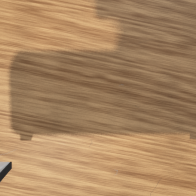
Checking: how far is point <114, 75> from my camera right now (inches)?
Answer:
approx. 5.5 inches
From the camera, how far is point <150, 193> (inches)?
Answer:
approx. 6.0 inches
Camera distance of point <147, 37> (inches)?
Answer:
approx. 5.4 inches
